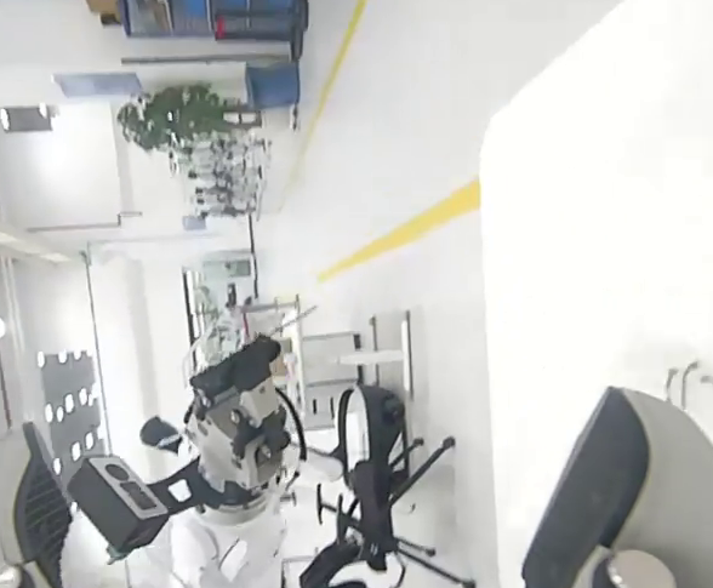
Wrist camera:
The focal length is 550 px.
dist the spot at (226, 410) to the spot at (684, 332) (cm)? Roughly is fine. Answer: Just about 32 centimeters.
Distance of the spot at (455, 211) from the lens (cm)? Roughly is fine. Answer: Around 239 centimeters.
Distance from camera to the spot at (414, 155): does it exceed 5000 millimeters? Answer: No
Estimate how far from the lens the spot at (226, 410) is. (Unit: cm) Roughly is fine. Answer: Approximately 35 centimeters.
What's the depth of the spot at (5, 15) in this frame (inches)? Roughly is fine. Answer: Looks like 189 inches.
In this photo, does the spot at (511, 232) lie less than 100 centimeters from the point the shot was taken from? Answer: Yes
